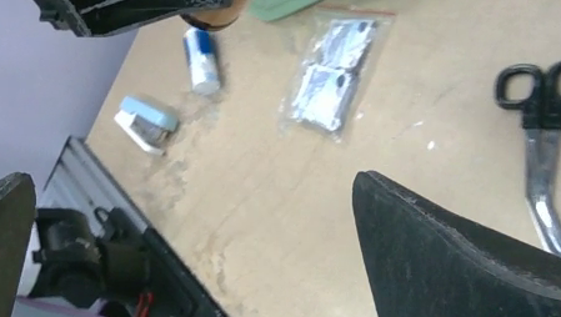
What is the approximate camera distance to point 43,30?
0.699m

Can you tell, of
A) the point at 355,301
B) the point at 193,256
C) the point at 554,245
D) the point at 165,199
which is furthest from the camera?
the point at 165,199

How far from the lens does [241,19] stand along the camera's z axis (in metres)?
0.618

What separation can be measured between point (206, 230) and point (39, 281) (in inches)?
6.89

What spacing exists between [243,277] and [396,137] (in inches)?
7.79

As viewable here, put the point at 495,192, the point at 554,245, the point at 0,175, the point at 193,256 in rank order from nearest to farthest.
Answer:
the point at 554,245, the point at 495,192, the point at 193,256, the point at 0,175

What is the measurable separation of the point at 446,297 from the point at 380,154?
369 mm

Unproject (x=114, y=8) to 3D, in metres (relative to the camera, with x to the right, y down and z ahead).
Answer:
(-0.087, -0.079, 0.271)

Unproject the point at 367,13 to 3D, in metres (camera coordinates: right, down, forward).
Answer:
(0.078, -0.133, 0.505)

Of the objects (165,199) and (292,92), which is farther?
(165,199)

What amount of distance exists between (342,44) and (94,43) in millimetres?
415

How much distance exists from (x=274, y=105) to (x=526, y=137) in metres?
0.238

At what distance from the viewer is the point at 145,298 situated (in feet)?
1.939

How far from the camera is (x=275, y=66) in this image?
1.850 feet

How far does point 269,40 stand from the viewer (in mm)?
578

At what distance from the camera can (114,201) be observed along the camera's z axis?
0.691 meters

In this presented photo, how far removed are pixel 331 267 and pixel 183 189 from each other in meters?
0.218

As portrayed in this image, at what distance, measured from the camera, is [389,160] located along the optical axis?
46.0 centimetres

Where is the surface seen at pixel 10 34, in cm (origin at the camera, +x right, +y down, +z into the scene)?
(-36.1, -16.6, 67.4)

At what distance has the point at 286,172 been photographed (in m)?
0.523

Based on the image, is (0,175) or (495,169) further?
(0,175)

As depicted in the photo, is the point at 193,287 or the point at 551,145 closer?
the point at 551,145

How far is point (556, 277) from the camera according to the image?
8.3cm
